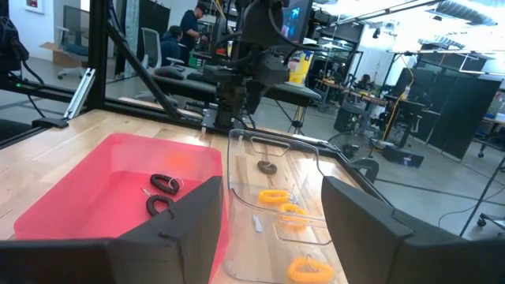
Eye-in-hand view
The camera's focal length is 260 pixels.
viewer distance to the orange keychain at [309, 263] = 337 mm
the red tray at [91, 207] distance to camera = 341 mm
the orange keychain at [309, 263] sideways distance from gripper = 65 mm to the right
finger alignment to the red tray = 226 mm to the left, 145 mm down
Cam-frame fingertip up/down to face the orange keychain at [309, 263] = down
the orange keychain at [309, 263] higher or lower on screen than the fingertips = lower
